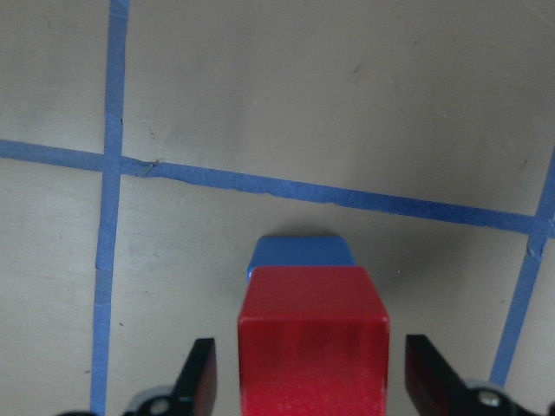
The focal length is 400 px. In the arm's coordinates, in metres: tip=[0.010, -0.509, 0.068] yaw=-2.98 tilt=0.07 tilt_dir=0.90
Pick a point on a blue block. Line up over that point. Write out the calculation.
Blue block: pixel (274, 250)
Where the gripper would land: (309, 355)
Offset right in the picture ~ -0.016 m
Offset up in the picture ~ 0.031 m
Picture right, in the arm's axes = (cos(yaw), sin(yaw)) = (cos(-2.98), sin(-2.98)) = (-0.987, -0.161)
Picture up, in the arm's axes = (-sin(yaw), cos(yaw)) = (0.161, -0.987)
Move = offset right * picture right + offset up * picture up = -0.016 * (-0.987, -0.161) + 0.031 * (0.161, -0.987) = (0.021, -0.028) m
New position = tip + move = (0.010, -0.509) + (0.021, -0.028) = (0.031, -0.537) m
Length of the move = sqrt(0.021**2 + (-0.028)**2) = 0.035 m
Lined up already (within 0.02 m)? 0.035 >= 0.02, so no
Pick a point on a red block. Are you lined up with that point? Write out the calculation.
Red block: pixel (315, 322)
Where the gripper would land: (309, 355)
Offset right in the picture ~ 0.001 m
Offset up in the picture ~ 0.025 m
Picture right, in the arm's axes = (cos(yaw), sin(yaw)) = (cos(-2.98), sin(-2.98)) = (-0.987, -0.161)
Picture up, in the arm's axes = (-sin(yaw), cos(yaw)) = (0.161, -0.987)
Move = offset right * picture right + offset up * picture up = 0.001 * (-0.987, -0.161) + 0.025 * (0.161, -0.987) = (0.003, -0.025) m
New position = tip + move = (0.010, -0.509) + (0.003, -0.025) = (0.013, -0.534) m
Length of the move = sqrt(0.003**2 + (-0.025)**2) = 0.025 m
Lined up (within 0.02 m)? 0.025 >= 0.02, so no
